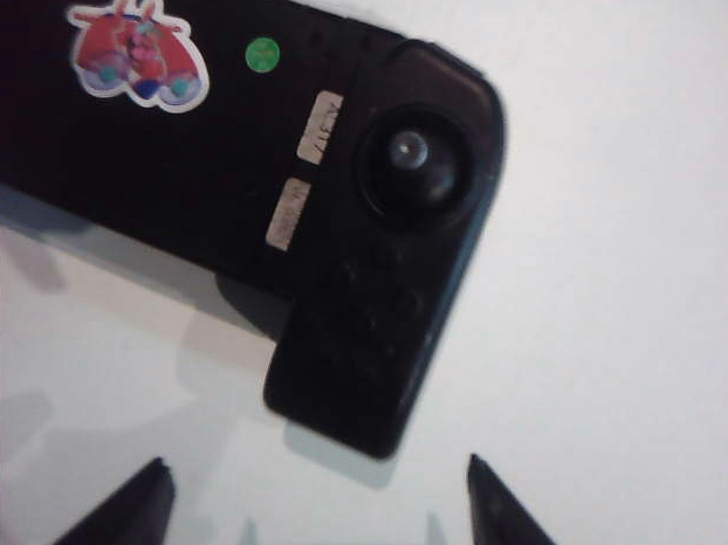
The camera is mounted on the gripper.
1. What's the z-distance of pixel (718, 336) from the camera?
It's roughly 15.2 centimetres from the lens.
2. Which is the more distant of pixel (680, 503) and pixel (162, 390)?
I think pixel (162, 390).
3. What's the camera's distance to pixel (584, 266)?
Roughly 15.9 centimetres from the viewpoint.
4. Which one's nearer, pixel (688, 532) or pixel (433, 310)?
Should be pixel (433, 310).
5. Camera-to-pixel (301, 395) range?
Roughly 12.9 centimetres from the viewpoint.
